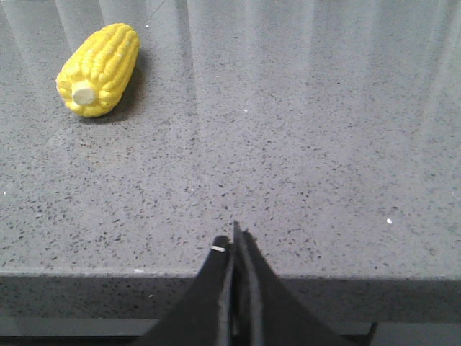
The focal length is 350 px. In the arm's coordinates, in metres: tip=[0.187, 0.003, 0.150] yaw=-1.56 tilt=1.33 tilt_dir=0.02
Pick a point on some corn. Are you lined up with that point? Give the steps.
Corn: pixel (94, 78)
Spot straight below the gripper: (243, 338)
Gap right in the image ≈ -0.103 m
Gap up in the image ≈ 0.177 m
Image right, in the arm's axes = (cos(yaw), sin(yaw)) = (cos(-1.56), sin(-1.56)) = (0.011, -1.000)
Image up, in the arm's axes = (-sin(yaw), cos(yaw)) = (1.000, 0.011)
Move = gap right × image right + gap up × image up = -0.103 × (0.011, -1.000) + 0.177 × (1.000, 0.011) = (0.176, 0.105) m
New position = tip + move = (0.187, 0.003) + (0.176, 0.105) = (0.363, 0.108) m
Distance to move = √(0.176² + 0.105²) = 0.205 m
Lined up (within 0.02 m)? 0.205 ≥ 0.02, so no
